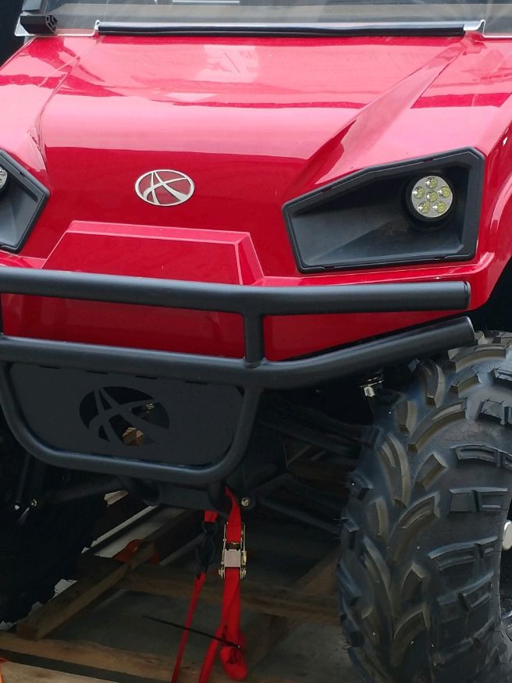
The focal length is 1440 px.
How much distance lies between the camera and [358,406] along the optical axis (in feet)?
11.0

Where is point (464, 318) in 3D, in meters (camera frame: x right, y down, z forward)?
(0.39, -0.04, 2.68)

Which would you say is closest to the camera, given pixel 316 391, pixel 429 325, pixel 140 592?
pixel 429 325

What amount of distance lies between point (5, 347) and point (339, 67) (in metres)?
0.93

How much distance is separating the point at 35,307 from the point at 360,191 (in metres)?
0.69

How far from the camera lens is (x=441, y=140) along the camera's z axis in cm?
276

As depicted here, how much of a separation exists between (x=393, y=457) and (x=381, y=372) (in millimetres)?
288

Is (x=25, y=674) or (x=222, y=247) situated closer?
(x=222, y=247)

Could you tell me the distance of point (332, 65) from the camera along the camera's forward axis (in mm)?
3112

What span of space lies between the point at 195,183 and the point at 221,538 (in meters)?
0.97

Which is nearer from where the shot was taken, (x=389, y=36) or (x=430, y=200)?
(x=430, y=200)

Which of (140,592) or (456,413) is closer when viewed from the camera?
(456,413)

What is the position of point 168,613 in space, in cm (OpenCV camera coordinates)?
(-23, 72, 390)

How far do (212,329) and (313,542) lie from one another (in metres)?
1.61

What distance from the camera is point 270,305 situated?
2.66m

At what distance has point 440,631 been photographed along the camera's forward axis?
2.72 metres

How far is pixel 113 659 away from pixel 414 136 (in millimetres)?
1467

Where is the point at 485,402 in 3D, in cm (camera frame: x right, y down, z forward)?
(44, 12, 273)

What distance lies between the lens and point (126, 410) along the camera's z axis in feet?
9.55

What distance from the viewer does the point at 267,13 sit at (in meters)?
3.37

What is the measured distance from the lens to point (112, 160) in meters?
2.89

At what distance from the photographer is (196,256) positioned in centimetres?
277

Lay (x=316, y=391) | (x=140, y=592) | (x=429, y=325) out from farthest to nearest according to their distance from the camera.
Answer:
(x=140, y=592), (x=316, y=391), (x=429, y=325)
